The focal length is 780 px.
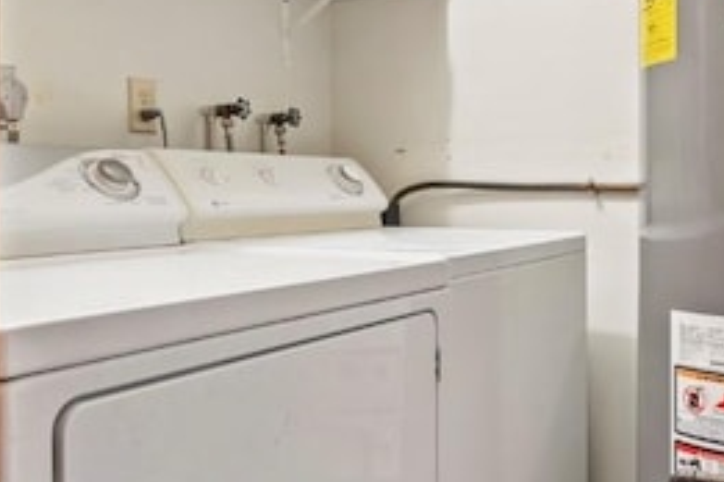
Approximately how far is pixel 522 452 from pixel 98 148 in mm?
1116

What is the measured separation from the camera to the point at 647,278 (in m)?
1.45

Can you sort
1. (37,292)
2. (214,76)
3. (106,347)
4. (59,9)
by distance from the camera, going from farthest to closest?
(214,76) > (59,9) > (37,292) > (106,347)

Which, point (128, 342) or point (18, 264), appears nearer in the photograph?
point (128, 342)

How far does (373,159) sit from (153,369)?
1.64m

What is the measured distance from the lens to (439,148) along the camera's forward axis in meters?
2.31

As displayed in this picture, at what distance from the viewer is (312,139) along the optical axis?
246cm

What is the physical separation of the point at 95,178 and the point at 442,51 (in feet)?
3.63

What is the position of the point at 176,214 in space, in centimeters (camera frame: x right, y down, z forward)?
(-34, -6, 163)

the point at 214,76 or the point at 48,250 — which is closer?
the point at 48,250

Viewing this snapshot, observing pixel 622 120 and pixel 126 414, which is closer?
pixel 126 414

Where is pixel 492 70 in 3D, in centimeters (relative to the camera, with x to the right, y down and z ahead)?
(38, -49, 219)

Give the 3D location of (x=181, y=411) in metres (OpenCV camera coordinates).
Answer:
(-0.18, 0.18, 0.91)

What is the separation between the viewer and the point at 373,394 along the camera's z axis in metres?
1.17

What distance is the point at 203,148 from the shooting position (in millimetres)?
2104

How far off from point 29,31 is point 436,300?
40.6 inches

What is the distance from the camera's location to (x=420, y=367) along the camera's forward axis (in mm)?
1276

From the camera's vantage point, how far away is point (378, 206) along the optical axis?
7.27 feet

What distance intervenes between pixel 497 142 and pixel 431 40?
0.38 metres

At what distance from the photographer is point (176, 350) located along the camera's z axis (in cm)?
90

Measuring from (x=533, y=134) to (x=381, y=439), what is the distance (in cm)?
120

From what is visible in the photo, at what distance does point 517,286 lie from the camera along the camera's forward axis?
5.20 feet

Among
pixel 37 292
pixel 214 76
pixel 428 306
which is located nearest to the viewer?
pixel 37 292
